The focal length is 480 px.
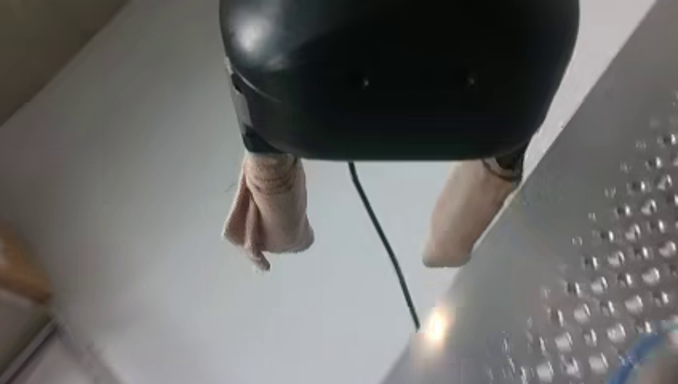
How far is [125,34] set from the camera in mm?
1948

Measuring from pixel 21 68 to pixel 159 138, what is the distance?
33.66 inches

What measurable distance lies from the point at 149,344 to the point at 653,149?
1.162 metres

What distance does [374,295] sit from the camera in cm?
107.6

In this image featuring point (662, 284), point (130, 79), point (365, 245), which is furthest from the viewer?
point (130, 79)

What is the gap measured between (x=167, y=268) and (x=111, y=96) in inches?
32.91

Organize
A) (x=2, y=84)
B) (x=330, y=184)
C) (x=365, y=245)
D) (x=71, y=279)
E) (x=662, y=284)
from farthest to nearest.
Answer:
1. (x=2, y=84)
2. (x=71, y=279)
3. (x=330, y=184)
4. (x=365, y=245)
5. (x=662, y=284)

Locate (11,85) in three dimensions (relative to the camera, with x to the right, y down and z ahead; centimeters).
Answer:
(-132.6, -48.4, 193.6)

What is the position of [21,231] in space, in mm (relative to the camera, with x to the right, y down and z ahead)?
(-1023, 76, 1543)

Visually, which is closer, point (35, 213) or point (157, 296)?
point (157, 296)

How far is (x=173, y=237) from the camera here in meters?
1.328

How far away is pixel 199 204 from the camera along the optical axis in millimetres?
1355

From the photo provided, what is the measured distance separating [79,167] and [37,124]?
0.408m

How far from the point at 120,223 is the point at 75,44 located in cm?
104.3

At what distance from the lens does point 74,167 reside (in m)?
1.634

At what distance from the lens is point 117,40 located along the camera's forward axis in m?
1.950

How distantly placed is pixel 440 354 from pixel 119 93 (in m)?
1.782

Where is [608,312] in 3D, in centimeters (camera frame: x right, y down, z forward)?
(15.1, 6.1, 27.9)

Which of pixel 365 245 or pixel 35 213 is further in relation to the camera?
pixel 35 213

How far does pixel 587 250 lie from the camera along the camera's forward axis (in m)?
0.301

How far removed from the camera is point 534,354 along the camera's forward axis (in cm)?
28.0

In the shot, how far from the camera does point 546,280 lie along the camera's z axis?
30.0cm

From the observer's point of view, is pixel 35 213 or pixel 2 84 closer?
pixel 35 213
